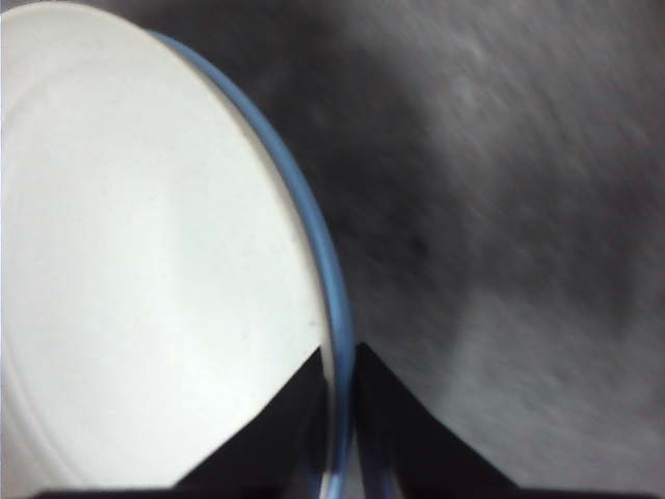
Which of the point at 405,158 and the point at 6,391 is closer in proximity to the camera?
the point at 405,158

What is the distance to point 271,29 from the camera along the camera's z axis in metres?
0.17

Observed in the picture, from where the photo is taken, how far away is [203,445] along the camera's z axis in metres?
0.17

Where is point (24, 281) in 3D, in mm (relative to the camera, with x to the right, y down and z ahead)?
(-136, 14, 202)

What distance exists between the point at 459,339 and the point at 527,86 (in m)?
0.08

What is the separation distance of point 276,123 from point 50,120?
85 mm

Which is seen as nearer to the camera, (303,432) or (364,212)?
(303,432)

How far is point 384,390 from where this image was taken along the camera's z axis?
9.5 centimetres

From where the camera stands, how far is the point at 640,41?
123 millimetres

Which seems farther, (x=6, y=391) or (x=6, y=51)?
(x=6, y=391)

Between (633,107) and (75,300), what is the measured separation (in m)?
0.21

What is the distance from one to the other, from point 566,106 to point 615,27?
0.02 meters

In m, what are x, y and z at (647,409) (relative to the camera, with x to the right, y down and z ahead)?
(0.084, 0.044, 0.128)

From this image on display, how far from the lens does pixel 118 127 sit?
0.16 m

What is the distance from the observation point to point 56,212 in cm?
18.9

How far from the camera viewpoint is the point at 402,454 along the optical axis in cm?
7.3

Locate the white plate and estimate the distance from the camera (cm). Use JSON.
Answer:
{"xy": [147, 259], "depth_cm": 17.2}

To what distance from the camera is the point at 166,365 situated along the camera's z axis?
6.84 inches
